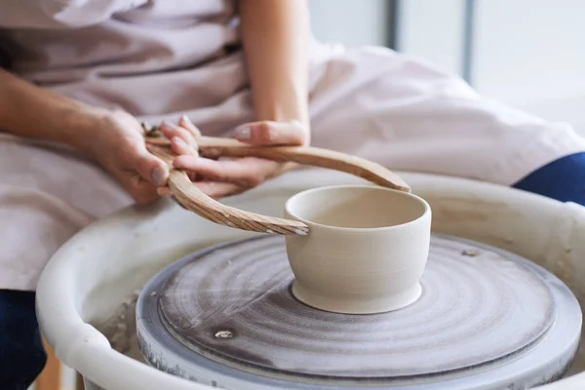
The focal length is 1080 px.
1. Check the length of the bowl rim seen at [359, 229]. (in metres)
0.115 m
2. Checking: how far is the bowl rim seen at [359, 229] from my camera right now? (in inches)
32.1 in
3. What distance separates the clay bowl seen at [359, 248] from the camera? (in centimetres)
81.8 cm
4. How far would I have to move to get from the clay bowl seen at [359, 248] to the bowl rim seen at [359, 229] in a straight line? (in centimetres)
1.5 cm
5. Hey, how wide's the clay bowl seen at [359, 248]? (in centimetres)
11.0 cm
